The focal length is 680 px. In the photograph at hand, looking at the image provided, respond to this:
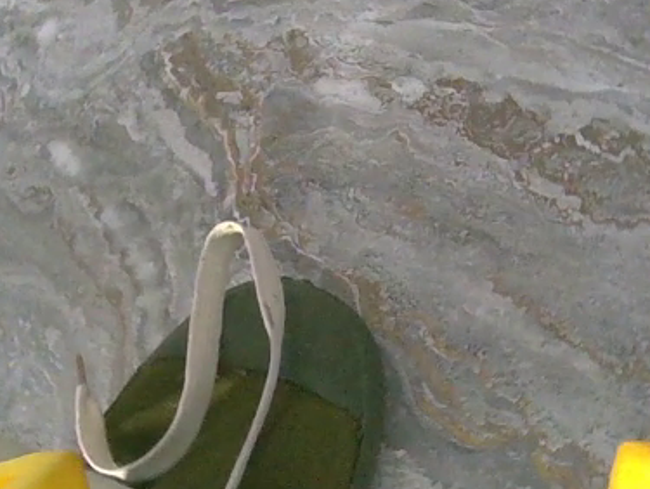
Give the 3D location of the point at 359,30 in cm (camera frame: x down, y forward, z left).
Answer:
(-10.8, 33.7, -1.8)

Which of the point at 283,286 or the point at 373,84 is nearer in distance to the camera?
the point at 283,286

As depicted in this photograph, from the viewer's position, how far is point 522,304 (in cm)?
24.8

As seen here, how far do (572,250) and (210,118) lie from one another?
0.188 meters

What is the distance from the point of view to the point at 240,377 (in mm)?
227

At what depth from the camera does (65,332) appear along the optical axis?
12.23 inches

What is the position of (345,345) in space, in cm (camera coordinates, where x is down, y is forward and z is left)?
(3.5, 23.3, -0.7)

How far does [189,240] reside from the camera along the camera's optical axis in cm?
31.1

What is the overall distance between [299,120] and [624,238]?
15.6 cm

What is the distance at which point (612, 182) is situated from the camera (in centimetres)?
25.7

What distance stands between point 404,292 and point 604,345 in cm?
7.5

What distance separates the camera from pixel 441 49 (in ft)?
1.033

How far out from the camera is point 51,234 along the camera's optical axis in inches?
13.42

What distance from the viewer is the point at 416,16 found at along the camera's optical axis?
12.95 inches

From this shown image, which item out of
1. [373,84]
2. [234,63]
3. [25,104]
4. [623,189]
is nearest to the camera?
[623,189]

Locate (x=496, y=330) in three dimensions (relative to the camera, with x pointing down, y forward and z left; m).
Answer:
(0.031, 0.247, -0.063)

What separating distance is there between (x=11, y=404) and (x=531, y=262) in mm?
230

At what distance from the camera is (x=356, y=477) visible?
22.2cm

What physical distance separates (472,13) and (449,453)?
20.4 centimetres

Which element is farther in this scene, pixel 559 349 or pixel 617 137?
pixel 617 137

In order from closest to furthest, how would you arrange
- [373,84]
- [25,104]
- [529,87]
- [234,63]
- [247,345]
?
1. [247,345]
2. [529,87]
3. [373,84]
4. [234,63]
5. [25,104]

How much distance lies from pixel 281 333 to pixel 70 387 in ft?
0.414

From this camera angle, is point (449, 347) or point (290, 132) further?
point (290, 132)
